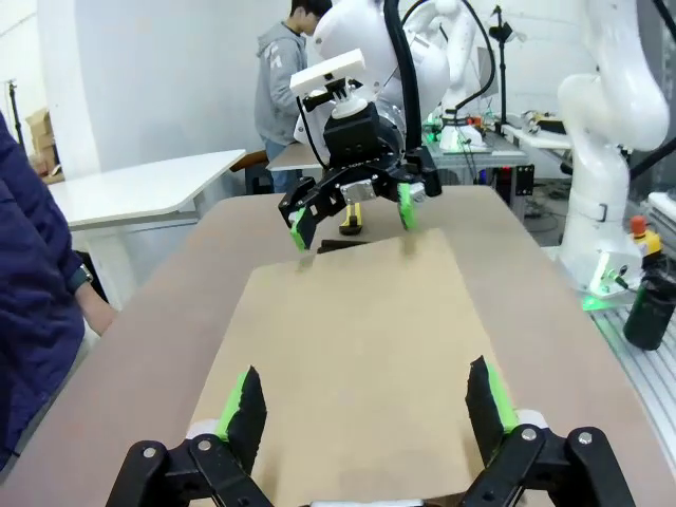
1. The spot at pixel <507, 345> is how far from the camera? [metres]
0.357 m
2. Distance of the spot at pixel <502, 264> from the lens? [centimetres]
49.0 cm
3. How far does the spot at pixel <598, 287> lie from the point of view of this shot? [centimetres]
59.6 cm
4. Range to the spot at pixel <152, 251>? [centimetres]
117.5 cm
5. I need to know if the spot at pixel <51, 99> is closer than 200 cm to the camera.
yes
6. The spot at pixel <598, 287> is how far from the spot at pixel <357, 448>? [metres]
0.634 m
